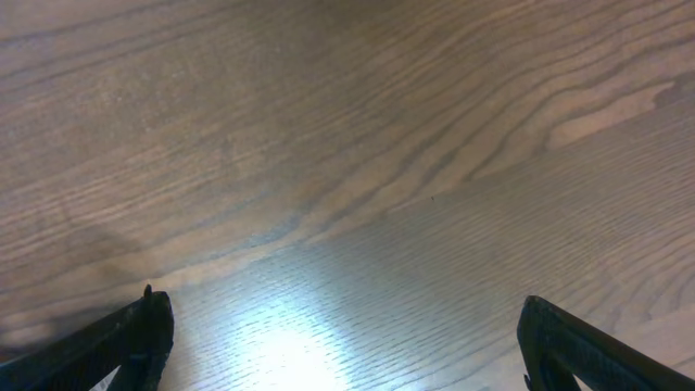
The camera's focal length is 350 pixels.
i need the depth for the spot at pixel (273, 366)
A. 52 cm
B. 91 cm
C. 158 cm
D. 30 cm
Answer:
D
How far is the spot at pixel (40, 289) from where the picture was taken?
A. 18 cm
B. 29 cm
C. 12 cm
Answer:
B
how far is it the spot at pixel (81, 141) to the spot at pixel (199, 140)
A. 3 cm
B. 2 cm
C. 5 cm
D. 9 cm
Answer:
D
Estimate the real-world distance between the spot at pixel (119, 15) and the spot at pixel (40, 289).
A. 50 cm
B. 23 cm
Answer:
B
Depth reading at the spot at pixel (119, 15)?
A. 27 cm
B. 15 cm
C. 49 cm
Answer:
A
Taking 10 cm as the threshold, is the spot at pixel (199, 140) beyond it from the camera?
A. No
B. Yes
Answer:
B
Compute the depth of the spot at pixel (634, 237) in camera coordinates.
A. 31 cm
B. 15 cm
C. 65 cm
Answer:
A
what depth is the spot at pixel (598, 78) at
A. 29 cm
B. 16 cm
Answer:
A
